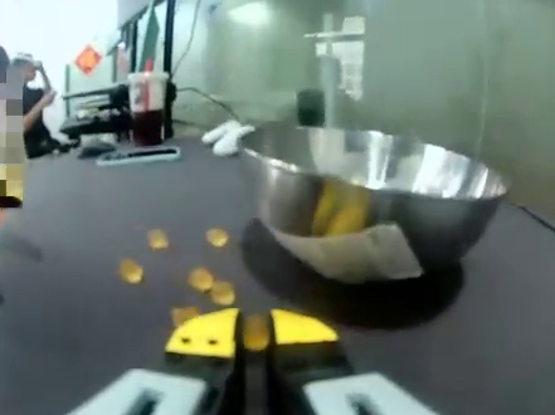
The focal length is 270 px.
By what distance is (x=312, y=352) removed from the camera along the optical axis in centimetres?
7.6

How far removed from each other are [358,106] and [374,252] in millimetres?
587

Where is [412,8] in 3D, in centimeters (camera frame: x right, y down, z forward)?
(31.0, -42.5, 40.0)

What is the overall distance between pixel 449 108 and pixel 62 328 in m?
0.64

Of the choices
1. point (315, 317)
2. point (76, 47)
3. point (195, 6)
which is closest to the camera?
point (315, 317)

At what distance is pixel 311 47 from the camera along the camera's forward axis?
0.65 m

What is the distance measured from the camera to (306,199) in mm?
117

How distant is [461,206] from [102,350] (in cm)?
19.0

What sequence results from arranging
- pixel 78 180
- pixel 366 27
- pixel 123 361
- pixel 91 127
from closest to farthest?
pixel 123 361 < pixel 78 180 < pixel 366 27 < pixel 91 127

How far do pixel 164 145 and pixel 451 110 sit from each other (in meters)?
0.66

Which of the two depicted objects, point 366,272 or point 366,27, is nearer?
point 366,272

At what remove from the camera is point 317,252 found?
13.6 cm

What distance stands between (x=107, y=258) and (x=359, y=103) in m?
0.62

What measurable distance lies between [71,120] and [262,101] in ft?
5.62

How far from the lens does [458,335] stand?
5.06 inches

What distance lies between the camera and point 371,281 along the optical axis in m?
0.14

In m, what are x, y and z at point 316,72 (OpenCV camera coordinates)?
(0.116, -0.376, 0.667)

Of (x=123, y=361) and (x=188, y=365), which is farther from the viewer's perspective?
(x=123, y=361)

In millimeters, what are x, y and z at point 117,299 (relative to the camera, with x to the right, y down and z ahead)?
(-103, 63, 143)

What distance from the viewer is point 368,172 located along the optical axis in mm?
237

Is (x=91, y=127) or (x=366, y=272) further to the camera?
(x=91, y=127)

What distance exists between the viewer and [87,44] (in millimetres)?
2426

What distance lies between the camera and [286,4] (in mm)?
645
